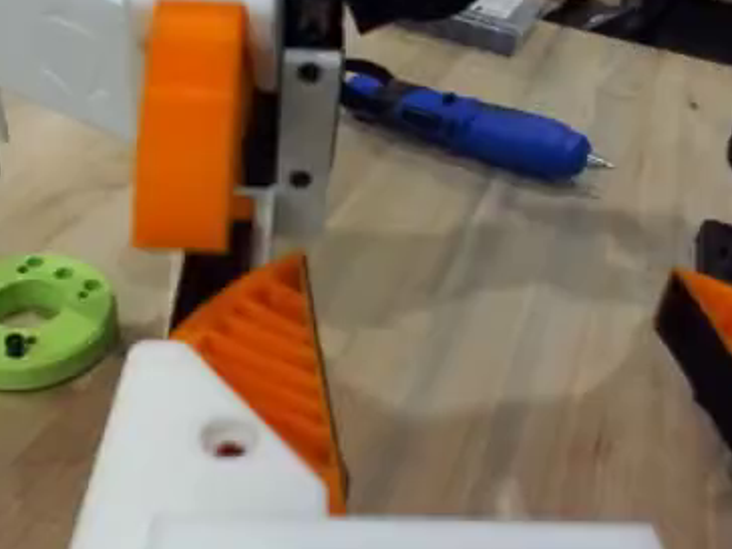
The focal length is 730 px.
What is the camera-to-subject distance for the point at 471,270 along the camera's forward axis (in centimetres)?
48.2

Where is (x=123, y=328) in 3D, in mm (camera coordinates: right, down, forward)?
(-132, 30, 393)

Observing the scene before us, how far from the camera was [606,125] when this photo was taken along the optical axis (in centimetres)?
68.7

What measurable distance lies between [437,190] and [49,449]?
13.16 inches

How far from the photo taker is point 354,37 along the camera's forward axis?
2.543ft

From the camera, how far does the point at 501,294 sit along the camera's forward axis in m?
0.47

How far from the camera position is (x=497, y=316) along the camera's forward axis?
449 millimetres

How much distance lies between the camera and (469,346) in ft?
1.39

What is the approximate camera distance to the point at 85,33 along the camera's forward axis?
25.0 cm

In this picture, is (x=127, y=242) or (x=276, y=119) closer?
(x=276, y=119)

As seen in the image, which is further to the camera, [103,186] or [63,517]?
[103,186]

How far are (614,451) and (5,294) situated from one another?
0.33 metres

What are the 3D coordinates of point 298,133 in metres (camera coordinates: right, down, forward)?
(-0.022, -0.046, 0.238)

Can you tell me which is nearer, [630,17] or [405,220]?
[405,220]

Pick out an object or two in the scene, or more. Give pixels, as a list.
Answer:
- bright green ring disc [25, 316]

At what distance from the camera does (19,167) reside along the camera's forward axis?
19.70 inches

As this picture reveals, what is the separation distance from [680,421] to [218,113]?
1.116 feet

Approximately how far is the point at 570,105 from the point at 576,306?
309 millimetres
